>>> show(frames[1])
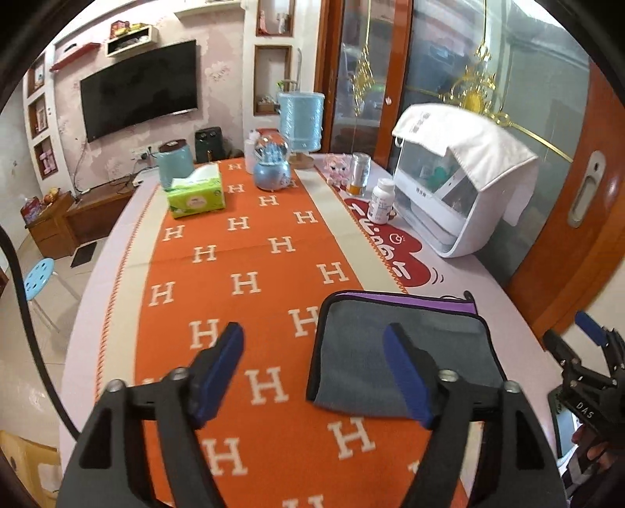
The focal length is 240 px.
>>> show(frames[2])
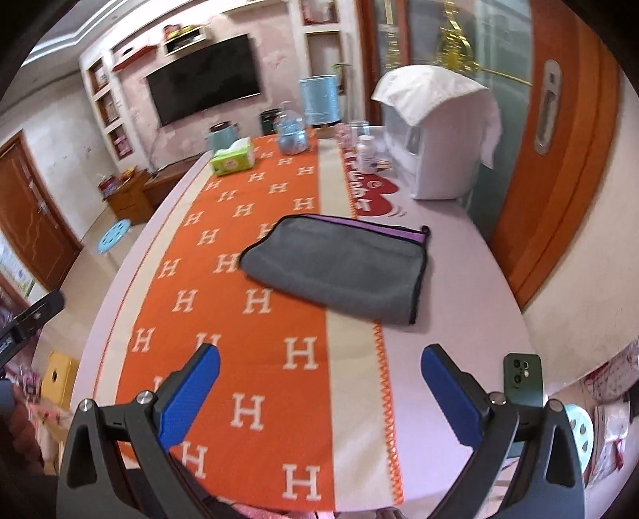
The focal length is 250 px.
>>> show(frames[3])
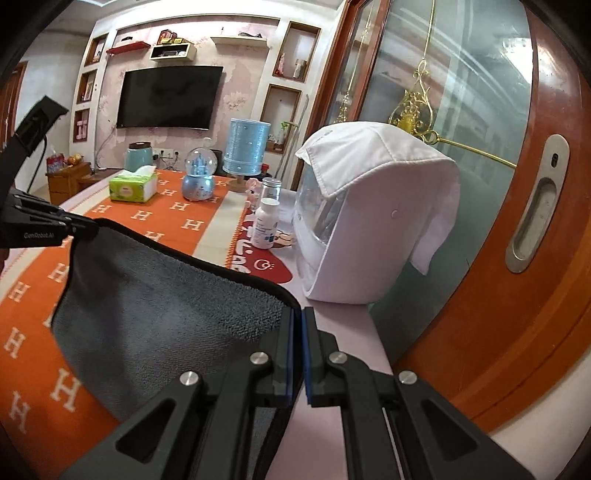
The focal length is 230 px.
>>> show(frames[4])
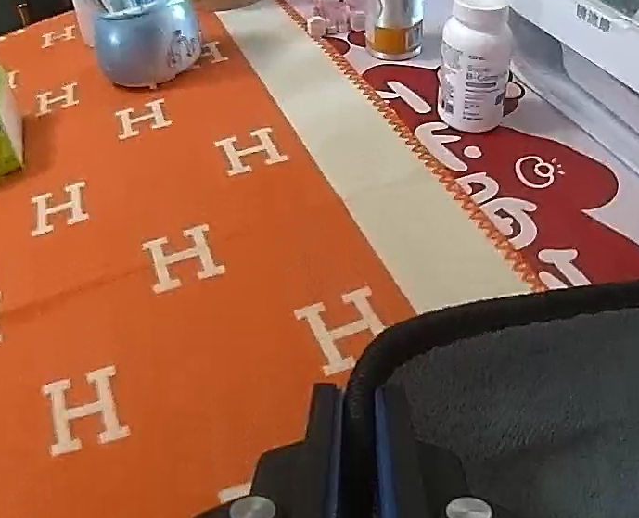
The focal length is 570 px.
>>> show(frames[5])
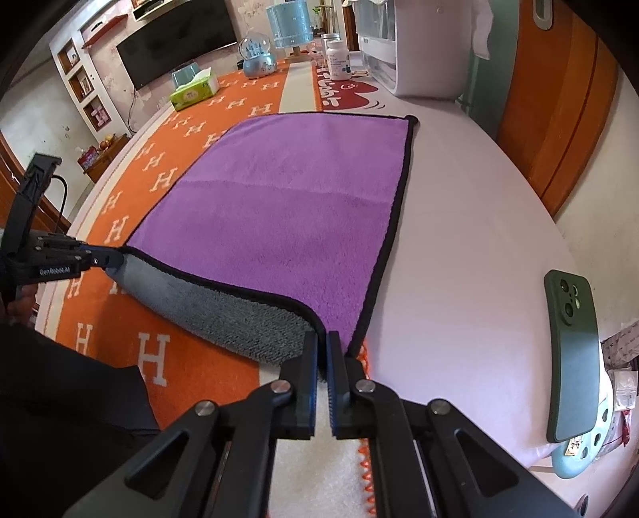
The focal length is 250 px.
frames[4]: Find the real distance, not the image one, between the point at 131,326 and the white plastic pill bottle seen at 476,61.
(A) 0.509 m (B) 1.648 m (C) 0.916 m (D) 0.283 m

D

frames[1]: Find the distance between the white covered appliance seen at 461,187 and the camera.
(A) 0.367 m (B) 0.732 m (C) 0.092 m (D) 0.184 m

A

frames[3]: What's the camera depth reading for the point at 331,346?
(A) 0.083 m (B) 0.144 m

A

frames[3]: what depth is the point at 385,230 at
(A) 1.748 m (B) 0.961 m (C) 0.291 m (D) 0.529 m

C

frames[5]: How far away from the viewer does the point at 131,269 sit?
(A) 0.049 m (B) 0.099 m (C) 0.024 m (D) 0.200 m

D

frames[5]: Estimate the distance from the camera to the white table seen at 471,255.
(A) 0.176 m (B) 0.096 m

A

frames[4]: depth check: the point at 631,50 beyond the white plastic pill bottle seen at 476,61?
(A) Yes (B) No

B

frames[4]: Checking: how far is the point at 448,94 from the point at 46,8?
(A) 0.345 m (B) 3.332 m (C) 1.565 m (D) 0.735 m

C

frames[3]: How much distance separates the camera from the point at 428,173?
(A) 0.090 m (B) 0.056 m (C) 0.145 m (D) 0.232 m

D

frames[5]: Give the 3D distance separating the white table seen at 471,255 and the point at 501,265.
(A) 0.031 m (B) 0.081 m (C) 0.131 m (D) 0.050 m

A

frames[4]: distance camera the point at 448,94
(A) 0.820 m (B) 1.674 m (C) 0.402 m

C

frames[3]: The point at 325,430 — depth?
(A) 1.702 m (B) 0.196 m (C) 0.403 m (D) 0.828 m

B

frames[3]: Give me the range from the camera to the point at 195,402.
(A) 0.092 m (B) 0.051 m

B

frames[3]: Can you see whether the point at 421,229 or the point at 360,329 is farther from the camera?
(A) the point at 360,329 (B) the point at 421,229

A

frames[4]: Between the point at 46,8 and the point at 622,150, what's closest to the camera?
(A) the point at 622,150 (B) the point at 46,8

A

